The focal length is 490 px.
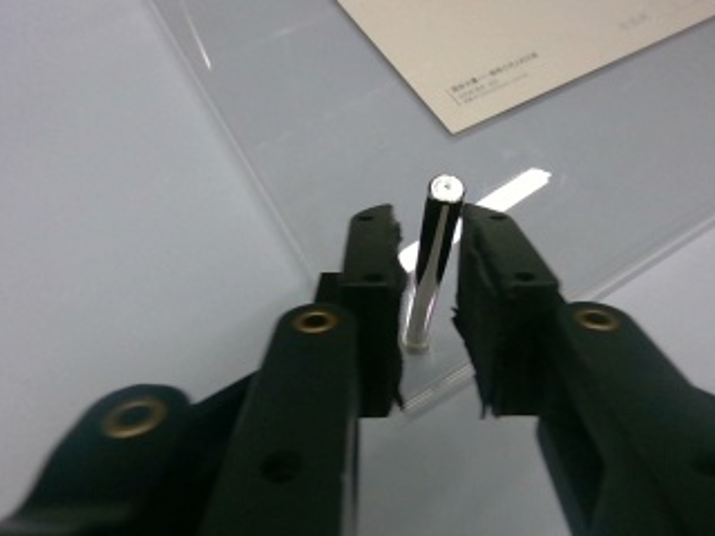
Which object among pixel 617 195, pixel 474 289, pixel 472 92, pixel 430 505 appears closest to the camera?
pixel 474 289

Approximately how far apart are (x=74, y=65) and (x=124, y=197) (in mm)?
76

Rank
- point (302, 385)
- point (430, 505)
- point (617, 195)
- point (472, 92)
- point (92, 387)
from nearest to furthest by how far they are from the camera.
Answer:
1. point (302, 385)
2. point (430, 505)
3. point (92, 387)
4. point (617, 195)
5. point (472, 92)

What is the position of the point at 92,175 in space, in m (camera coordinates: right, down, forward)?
(-0.091, -0.032, 0.174)

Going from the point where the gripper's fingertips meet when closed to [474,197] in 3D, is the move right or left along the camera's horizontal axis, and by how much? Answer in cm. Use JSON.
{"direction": "right", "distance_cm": 2.6}

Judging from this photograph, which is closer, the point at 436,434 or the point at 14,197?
the point at 436,434

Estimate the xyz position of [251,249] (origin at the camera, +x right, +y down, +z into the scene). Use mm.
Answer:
(-33, -6, 156)

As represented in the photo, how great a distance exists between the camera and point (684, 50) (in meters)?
0.190

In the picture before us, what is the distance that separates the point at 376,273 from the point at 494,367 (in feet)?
0.086

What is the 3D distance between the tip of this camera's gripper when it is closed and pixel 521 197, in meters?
0.070

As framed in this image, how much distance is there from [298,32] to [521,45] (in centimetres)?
9.4

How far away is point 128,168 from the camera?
0.175 m

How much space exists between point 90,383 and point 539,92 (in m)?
0.180

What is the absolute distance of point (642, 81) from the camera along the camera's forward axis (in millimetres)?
183

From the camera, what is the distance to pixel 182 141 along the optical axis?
180 mm

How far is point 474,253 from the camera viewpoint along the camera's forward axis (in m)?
0.093

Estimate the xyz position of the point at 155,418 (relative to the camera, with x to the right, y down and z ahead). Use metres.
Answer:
(-0.025, 0.019, 0.063)

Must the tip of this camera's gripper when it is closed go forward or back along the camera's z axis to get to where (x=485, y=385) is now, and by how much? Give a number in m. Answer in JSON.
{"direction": "back", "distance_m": 0.021}

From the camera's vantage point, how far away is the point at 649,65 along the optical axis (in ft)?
0.614

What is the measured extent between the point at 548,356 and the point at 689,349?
0.085 metres

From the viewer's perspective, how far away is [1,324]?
0.148 metres

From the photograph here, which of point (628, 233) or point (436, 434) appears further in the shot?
point (628, 233)

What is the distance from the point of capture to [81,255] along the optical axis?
6.23 inches

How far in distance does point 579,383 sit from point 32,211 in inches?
6.92

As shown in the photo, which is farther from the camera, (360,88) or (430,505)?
(360,88)

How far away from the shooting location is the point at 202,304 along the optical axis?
0.484 feet

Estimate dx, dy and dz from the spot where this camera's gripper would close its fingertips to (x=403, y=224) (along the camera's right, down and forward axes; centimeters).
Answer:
(0.2, -1.0, 5.0)
